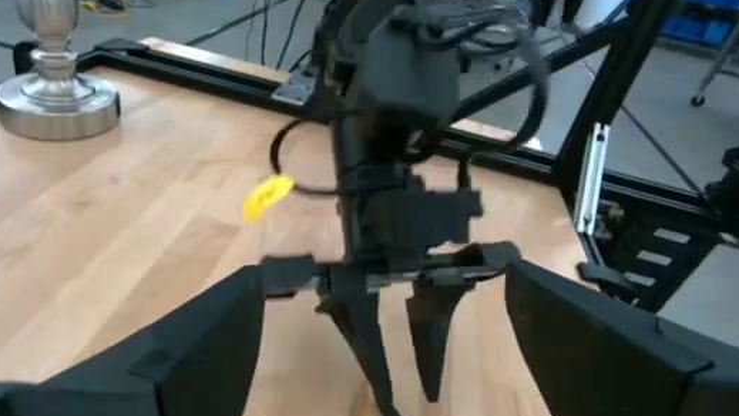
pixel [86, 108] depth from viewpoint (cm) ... 50.9
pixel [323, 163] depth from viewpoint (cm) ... 59.0
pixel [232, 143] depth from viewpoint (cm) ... 57.9
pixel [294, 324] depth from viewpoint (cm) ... 36.5
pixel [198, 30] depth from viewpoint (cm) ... 363.8
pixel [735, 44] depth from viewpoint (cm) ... 495.6
